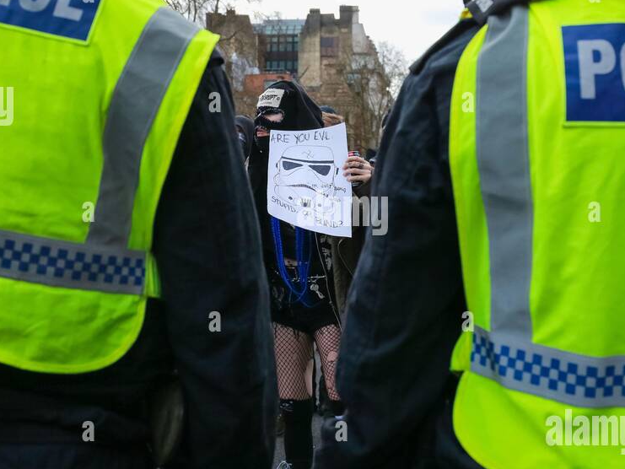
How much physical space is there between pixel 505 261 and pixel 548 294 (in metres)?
0.09

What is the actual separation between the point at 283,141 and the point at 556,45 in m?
3.71

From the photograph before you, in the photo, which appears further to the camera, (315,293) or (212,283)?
(315,293)

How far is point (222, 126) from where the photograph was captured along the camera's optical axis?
5.98ft

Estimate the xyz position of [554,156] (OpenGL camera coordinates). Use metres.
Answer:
(0.40, 0.13, -1.58)

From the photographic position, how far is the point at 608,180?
1.56 m

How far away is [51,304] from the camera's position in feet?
5.55

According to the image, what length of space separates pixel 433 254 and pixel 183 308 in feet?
1.54

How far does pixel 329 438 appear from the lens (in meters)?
1.83

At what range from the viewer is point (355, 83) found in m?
46.7

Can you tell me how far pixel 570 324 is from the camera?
1575 millimetres

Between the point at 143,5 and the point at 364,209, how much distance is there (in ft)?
12.0

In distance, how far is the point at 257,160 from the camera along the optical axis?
5611 millimetres

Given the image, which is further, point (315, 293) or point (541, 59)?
point (315, 293)

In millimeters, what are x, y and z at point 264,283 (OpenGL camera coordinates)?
(-95, -96, -1929)

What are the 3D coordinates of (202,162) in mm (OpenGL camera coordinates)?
(-201, 132, -1794)

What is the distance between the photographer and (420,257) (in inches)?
68.7

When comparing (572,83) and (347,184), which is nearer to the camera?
(572,83)

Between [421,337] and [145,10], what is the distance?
786 millimetres

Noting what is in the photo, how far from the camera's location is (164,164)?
68.8 inches

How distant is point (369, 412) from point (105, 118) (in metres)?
0.70
